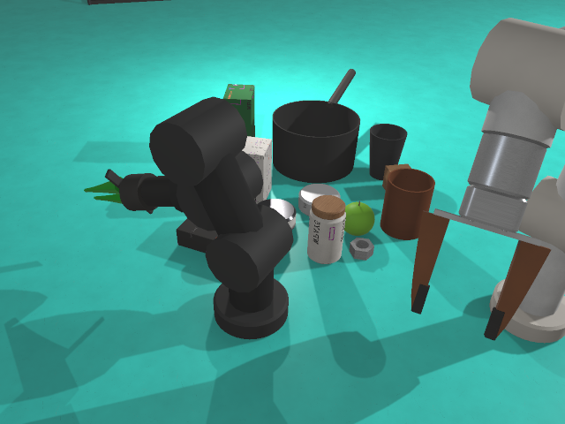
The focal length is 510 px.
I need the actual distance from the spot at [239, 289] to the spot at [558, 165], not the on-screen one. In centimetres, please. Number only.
92.3

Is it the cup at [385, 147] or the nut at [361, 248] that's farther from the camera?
cup

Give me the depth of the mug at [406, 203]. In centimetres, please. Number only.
94.0

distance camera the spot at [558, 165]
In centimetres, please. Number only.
124.4

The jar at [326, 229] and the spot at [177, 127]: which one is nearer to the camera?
spot at [177, 127]

